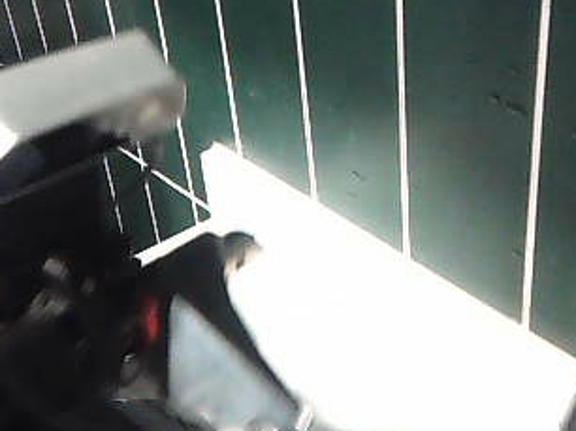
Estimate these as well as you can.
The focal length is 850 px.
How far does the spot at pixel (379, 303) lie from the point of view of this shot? Somewhere near 17.7 inches.
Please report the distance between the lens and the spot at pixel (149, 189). 28.4 inches, roughly.
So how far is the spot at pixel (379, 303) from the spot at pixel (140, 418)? About 8.5 inches, straight-line.
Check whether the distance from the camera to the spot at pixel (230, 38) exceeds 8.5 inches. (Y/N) Y
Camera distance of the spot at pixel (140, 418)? Close to 10.1 inches.
